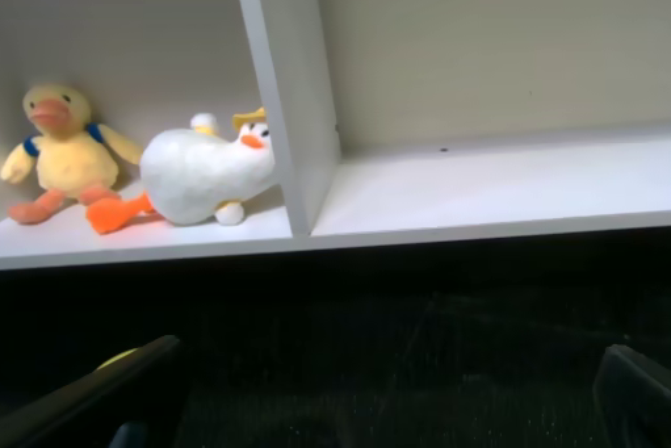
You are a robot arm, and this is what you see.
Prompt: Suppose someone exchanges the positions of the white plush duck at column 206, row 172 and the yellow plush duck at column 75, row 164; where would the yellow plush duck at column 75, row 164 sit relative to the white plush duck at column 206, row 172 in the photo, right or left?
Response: Right

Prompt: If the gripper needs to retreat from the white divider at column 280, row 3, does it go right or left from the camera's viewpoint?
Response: Right

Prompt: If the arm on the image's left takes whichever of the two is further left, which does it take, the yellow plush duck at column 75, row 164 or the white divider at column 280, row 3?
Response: The yellow plush duck

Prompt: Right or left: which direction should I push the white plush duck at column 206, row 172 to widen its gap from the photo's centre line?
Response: Left

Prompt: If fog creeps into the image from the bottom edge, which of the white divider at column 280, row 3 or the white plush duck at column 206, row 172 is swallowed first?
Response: The white plush duck

